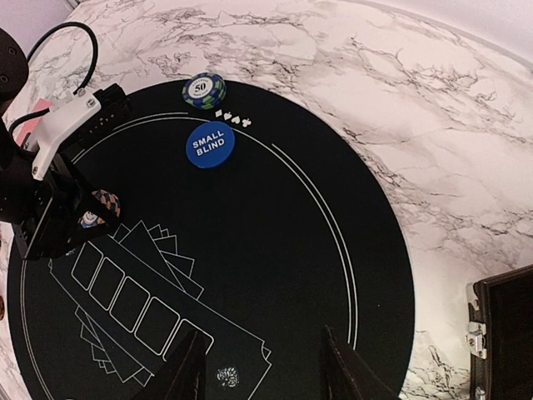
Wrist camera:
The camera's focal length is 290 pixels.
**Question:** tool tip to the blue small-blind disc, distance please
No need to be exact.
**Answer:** About 20 centimeters.

